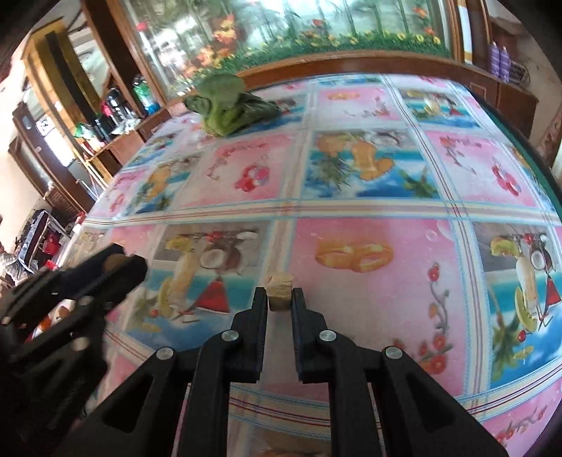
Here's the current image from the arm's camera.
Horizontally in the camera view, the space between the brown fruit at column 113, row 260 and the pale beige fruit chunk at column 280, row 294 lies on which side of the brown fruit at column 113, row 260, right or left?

right

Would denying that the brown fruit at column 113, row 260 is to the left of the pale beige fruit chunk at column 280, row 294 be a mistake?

yes

